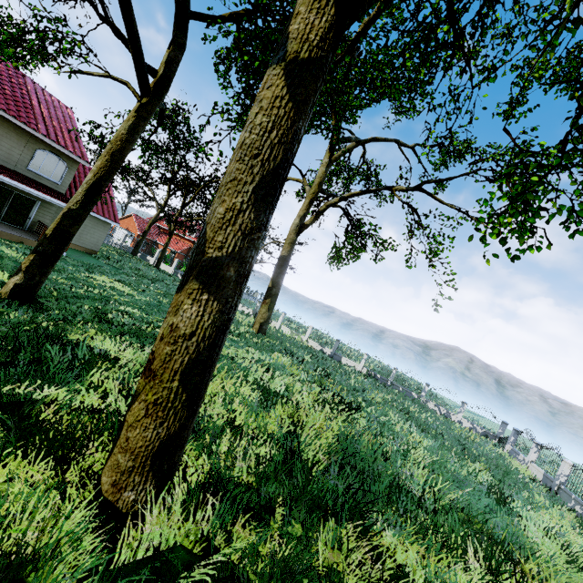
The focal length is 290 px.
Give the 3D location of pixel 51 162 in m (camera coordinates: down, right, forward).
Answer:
(-8.44, -15.72, 19.09)

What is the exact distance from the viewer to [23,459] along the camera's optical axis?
4.14 m

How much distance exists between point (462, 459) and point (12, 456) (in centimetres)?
1811

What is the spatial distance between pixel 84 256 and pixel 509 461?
108 feet

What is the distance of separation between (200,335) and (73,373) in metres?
4.24

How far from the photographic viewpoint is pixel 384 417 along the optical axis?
50.3 feet

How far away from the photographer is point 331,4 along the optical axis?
3.52 meters

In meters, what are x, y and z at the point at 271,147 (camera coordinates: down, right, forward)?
(-1.79, -0.24, 3.62)

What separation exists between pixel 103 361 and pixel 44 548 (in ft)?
16.3

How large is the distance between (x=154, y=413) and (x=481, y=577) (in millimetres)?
6975

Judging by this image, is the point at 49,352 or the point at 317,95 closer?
the point at 317,95

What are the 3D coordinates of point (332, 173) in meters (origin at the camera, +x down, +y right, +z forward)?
(-12.38, 4.35, 30.59)

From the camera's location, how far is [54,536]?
3.17 metres

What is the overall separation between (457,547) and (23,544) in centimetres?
803

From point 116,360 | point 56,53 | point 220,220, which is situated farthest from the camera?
point 56,53

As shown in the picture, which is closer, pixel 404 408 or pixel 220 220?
pixel 220 220

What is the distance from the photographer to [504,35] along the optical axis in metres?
13.1

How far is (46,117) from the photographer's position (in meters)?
18.8

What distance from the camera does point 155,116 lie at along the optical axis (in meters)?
19.2

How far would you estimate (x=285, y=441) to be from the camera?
7832 mm

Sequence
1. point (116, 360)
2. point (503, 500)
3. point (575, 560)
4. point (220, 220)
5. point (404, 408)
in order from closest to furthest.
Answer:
point (220, 220), point (116, 360), point (575, 560), point (503, 500), point (404, 408)

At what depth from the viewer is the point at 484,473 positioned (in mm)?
14438

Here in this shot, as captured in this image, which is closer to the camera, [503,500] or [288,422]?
[288,422]
